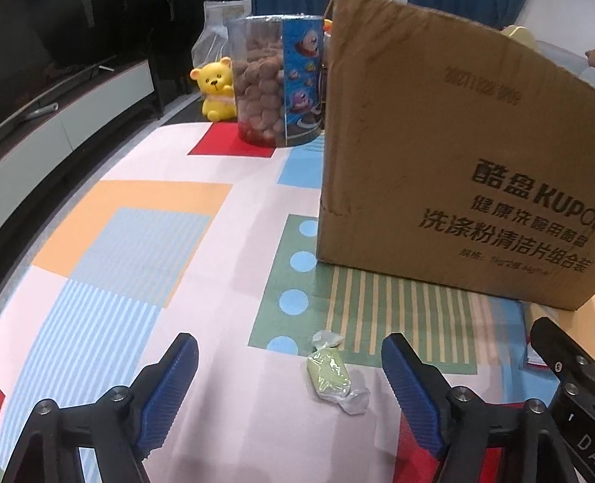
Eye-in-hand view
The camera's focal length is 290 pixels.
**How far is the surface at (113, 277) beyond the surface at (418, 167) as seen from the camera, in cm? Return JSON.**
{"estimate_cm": 5.8}

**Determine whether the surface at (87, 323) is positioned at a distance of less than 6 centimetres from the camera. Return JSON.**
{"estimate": false}

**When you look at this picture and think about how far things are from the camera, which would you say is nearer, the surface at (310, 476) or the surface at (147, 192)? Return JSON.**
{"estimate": "surface at (310, 476)"}

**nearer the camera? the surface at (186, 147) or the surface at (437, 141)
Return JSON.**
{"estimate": "surface at (437, 141)"}

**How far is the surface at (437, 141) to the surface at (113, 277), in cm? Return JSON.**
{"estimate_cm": 21.4}

